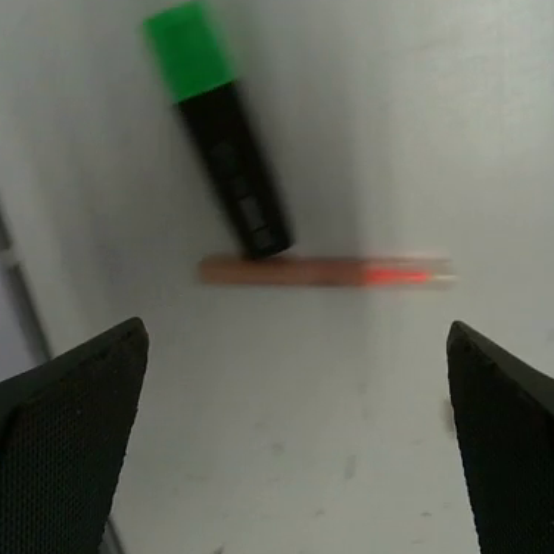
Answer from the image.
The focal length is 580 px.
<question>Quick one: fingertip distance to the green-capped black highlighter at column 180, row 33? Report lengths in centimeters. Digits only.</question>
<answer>12.8</answer>
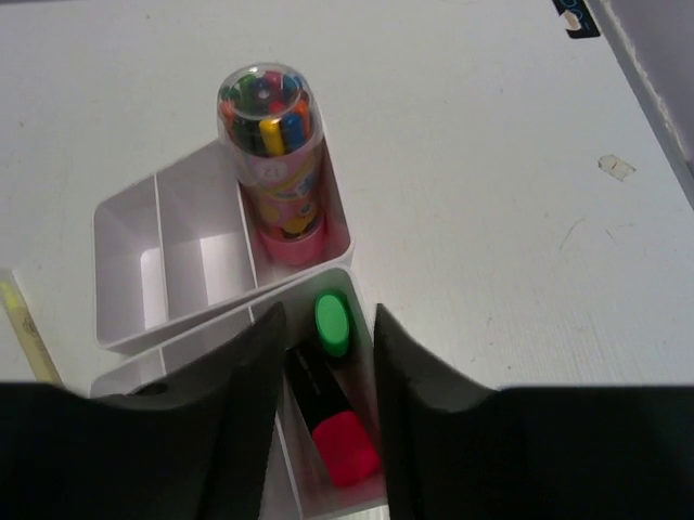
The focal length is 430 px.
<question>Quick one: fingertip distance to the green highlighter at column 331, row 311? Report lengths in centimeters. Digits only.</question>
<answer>5.6</answer>
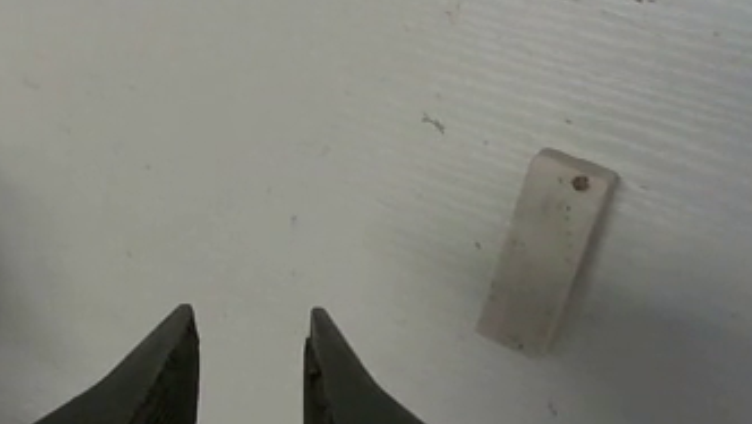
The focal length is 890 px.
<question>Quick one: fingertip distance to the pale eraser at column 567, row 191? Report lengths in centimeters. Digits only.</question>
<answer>10.9</answer>
